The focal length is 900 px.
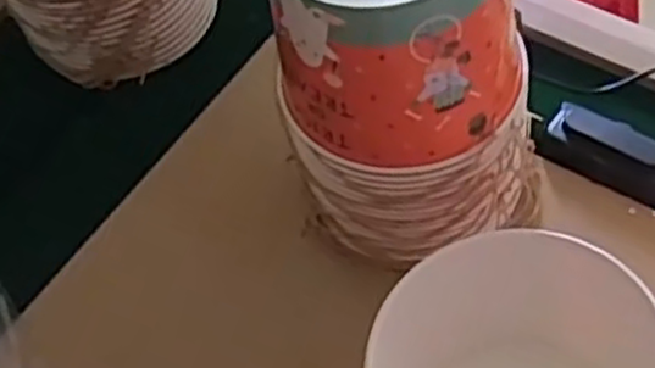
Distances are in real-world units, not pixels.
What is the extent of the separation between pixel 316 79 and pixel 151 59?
1.026ft

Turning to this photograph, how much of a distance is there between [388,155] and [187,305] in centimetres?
20.9

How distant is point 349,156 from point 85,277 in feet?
0.77

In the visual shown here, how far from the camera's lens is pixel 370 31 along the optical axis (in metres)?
0.47

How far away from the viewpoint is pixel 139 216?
708 millimetres

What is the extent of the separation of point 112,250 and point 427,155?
270 millimetres

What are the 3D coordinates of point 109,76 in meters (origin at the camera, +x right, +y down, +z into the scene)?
(-0.186, -0.093, 0.801)

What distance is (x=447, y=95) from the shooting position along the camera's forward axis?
1.686ft

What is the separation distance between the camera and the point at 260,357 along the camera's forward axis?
64.4 centimetres

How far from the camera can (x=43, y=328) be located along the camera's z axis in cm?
65.8

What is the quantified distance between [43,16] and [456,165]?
383 mm

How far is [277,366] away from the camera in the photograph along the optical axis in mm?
639

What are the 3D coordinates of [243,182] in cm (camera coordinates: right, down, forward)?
(-6.5, -0.2, 72.4)

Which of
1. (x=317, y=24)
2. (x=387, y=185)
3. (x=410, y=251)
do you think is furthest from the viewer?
(x=410, y=251)

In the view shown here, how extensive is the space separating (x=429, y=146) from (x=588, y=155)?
181mm

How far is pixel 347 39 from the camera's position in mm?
480

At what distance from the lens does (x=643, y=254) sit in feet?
2.05

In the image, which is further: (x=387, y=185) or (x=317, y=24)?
(x=387, y=185)

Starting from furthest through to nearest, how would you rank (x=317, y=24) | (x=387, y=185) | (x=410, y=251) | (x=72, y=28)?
(x=72, y=28), (x=410, y=251), (x=387, y=185), (x=317, y=24)

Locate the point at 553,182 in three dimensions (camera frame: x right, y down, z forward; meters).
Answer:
(0.172, -0.001, 0.672)

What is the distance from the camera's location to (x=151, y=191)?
2.368 ft

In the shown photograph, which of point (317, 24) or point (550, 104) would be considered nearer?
point (317, 24)
